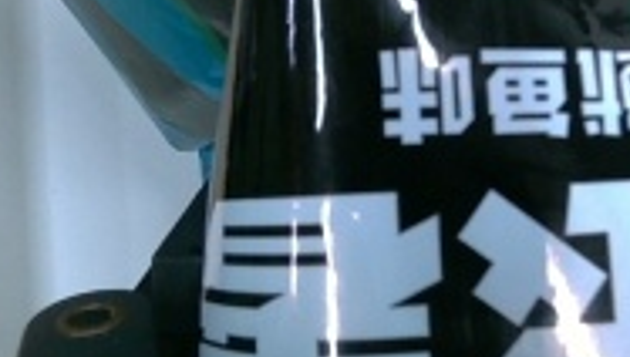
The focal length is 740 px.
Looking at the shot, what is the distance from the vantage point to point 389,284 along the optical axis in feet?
0.201

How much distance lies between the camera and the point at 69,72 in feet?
0.612

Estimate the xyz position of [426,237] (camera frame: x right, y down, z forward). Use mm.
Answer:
(9, 5, 61)

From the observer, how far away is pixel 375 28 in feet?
0.200

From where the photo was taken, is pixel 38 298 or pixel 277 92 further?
pixel 38 298

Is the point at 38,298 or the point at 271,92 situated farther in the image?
the point at 38,298

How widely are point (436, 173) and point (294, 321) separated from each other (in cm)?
1.7

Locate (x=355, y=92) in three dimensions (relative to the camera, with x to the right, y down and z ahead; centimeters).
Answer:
(0.4, -0.7, 6.1)

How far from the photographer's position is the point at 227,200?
0.067 m

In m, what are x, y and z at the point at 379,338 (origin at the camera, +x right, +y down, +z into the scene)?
(0.006, 0.013, 0.061)

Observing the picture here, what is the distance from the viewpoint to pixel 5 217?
0.575 ft

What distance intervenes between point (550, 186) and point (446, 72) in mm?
13

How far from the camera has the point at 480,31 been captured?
60mm

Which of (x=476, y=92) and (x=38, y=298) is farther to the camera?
(x=38, y=298)

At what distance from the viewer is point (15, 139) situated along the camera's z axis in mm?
181

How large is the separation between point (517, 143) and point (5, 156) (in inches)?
5.75

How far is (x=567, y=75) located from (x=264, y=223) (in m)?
0.029

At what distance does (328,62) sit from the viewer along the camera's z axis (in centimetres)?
6.2

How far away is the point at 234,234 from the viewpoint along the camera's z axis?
0.216 ft
